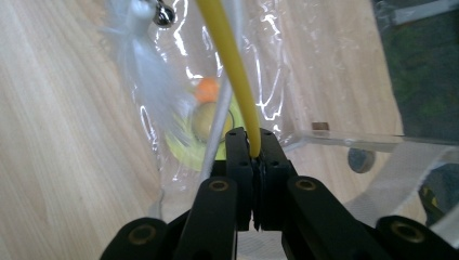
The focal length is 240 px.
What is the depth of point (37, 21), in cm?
23.5
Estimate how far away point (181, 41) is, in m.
0.27
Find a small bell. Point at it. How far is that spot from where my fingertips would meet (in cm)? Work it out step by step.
Where the fingertips would meet: pixel (247, 143), depth: about 11.2 cm
Small bell: pixel (165, 16), depth: about 26.3 cm
Forward = object depth - fingertip depth = 26.3 - 11.2 = 15.1 cm
Right of the fingertips: about -8.1 cm
Down from the fingertips: about -13.3 cm
Distance = sqrt(forward^2 + right^2 + down^2) = sqrt(15.1^2 + (-8.1)^2 + (-13.3)^2) = 21.7 cm
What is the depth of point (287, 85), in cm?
30.6
